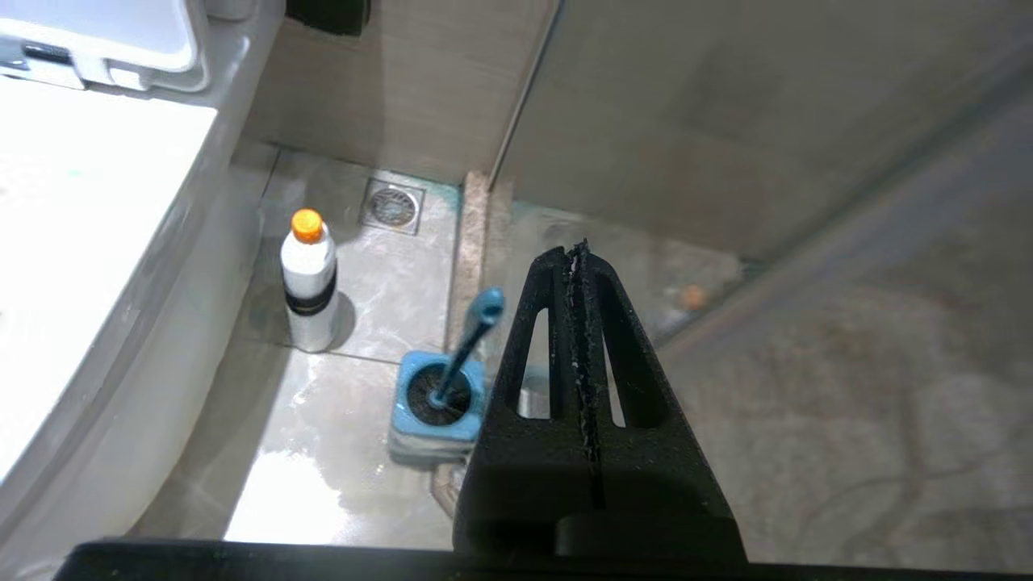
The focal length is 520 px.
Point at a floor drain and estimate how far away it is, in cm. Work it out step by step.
Pixel: (392, 204)
Edge pixels: (364, 200), (420, 212)
Span in the image = sqrt((420 - 364)^2 + (212 - 200)^2) = 57 px
Real span: about 9.7 cm
Depth = focal length * real span / span in the image = 520 * 9.7 / 57 = 88.5 cm
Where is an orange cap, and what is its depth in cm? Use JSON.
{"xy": [307, 223], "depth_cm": 54.0}
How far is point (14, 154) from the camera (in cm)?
35.0
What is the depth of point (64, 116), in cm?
37.2
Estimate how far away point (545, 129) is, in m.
0.823
